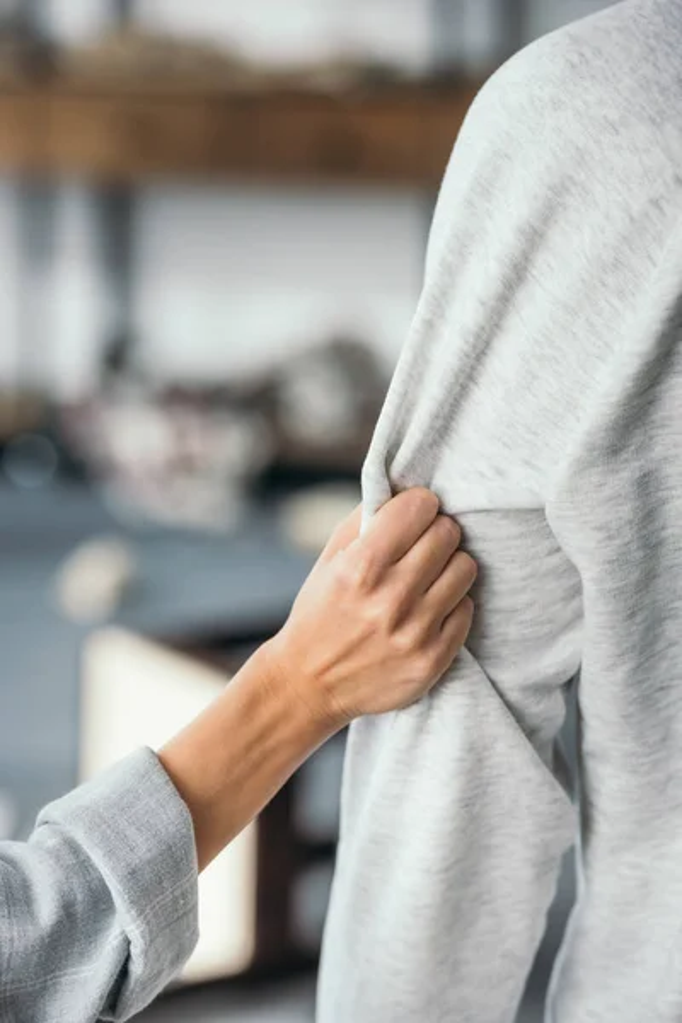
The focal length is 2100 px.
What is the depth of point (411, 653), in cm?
102.7
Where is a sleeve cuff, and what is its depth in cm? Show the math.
Location: (140, 868)
Endpoints: (120, 762), (164, 984)
Size in pixels = √((164 - 120)² + (984 - 762)²) = 226 px
Physical size ≈ 10.8 cm
Depth = focal length × physical size / size in pixels = 2100 × 10.8 / 226 = 100.4 cm
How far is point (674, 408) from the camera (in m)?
0.978
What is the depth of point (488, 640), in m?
1.054
